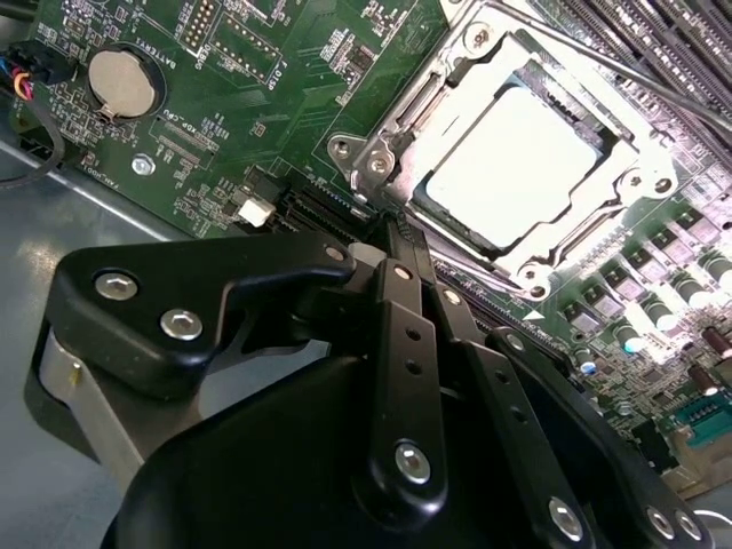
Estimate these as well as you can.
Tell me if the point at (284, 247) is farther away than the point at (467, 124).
no
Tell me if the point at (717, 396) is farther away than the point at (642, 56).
yes
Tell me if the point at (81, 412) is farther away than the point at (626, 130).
no
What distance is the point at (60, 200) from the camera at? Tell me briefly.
Close to 6.1 inches.
